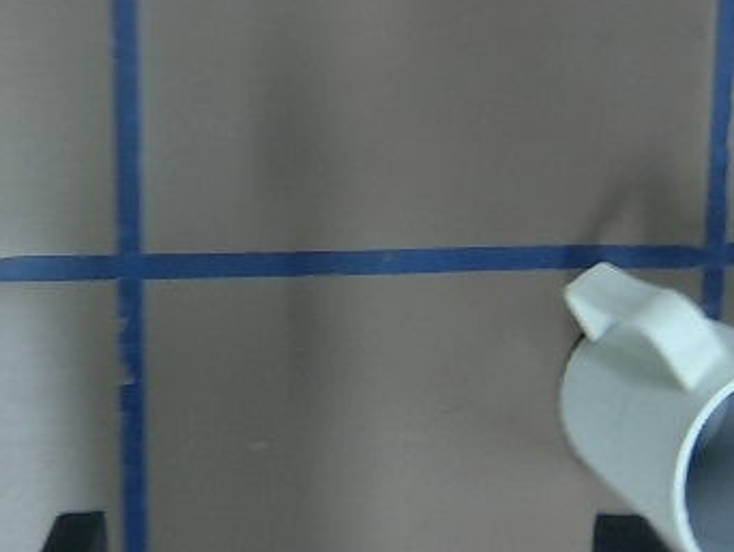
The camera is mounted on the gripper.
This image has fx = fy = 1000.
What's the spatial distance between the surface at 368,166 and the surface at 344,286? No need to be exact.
5cm
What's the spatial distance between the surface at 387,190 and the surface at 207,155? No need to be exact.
7cm
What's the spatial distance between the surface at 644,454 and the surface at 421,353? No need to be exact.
9cm
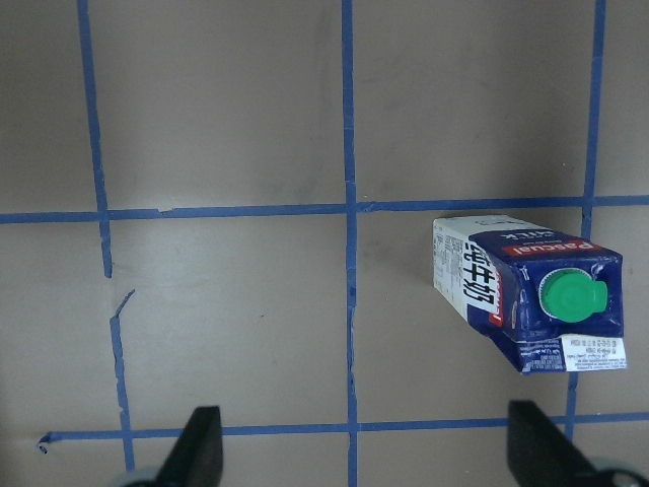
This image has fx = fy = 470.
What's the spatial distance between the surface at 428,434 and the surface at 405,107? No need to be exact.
35cm
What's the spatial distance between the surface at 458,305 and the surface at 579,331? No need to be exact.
12cm
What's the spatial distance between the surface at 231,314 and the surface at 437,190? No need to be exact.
24cm
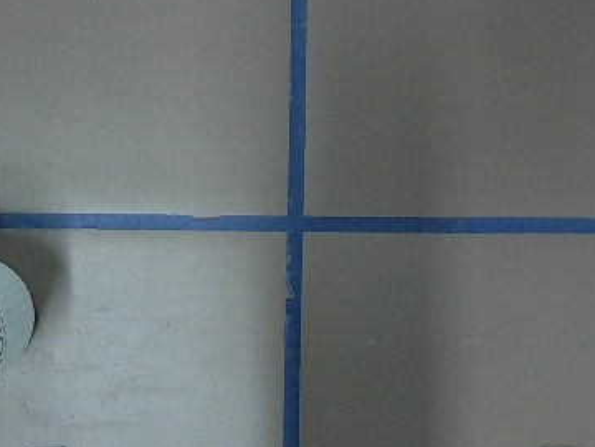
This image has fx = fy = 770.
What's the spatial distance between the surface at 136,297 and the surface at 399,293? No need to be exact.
16cm
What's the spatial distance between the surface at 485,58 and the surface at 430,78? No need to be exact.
3cm
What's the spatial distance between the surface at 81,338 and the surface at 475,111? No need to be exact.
28cm
